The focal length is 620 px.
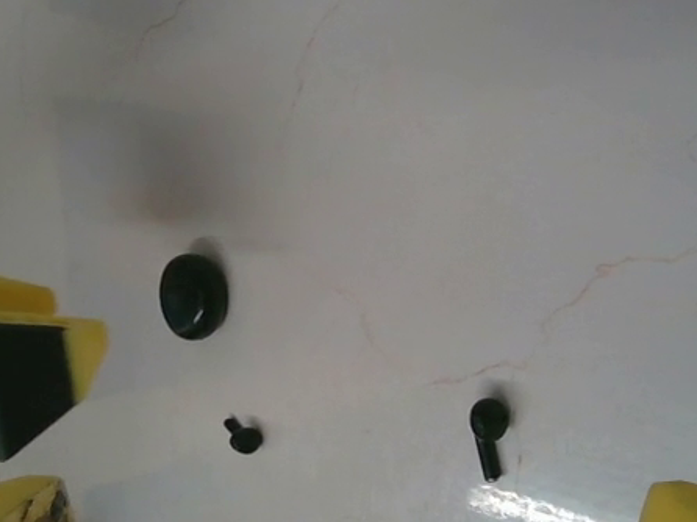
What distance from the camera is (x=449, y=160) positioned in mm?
235

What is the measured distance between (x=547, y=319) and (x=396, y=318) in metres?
0.067

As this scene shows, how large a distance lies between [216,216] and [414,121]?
14.3 centimetres

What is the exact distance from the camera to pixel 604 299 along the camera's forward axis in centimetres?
19.6

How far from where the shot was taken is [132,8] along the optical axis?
1.297ft

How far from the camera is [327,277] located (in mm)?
284

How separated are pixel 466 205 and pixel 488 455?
9.3cm

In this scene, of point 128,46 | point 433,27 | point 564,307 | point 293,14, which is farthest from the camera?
point 128,46

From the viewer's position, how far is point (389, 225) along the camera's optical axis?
0.843 ft

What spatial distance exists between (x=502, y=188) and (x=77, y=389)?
0.199 metres

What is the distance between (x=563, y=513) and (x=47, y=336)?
8.37 inches

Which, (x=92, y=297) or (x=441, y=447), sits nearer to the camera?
(x=441, y=447)

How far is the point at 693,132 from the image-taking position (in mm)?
176

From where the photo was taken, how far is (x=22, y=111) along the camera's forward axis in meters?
0.546

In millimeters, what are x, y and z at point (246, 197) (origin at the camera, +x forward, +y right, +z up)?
(324, -54, 33)

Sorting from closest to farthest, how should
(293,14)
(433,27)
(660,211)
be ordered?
(660,211) → (433,27) → (293,14)

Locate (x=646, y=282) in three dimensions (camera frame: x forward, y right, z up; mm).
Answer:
(187, 91, -7)

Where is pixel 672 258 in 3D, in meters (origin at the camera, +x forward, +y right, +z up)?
(0.182, 0.096, 0.001)

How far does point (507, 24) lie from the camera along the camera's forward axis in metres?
0.215

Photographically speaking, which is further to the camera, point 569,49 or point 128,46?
point 128,46

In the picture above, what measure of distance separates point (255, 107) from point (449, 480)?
20.0cm

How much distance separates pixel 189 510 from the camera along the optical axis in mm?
389

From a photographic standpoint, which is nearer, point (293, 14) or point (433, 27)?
point (433, 27)
